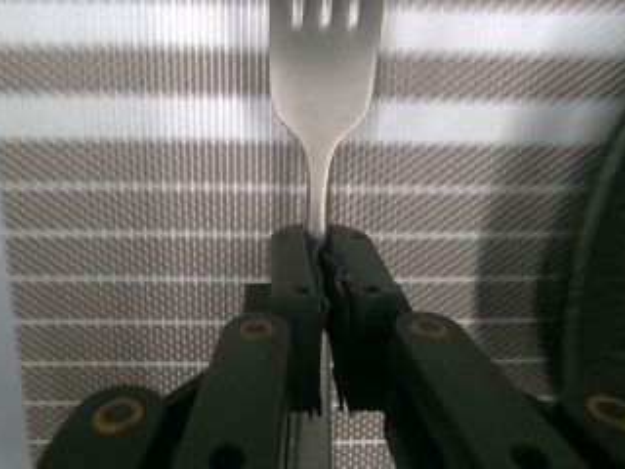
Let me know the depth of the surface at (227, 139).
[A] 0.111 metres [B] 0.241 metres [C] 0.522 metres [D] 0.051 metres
[A] 0.111 metres
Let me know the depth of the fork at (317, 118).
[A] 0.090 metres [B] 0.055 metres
[A] 0.090 metres
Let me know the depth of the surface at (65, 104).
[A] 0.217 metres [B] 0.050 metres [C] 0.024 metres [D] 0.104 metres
[D] 0.104 metres
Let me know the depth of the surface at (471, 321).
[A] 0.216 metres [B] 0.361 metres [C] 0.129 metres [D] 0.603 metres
[C] 0.129 metres
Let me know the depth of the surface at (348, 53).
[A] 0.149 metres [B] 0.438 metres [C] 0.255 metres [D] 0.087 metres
[D] 0.087 metres
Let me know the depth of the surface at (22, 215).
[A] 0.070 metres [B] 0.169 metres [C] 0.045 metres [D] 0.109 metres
[D] 0.109 metres
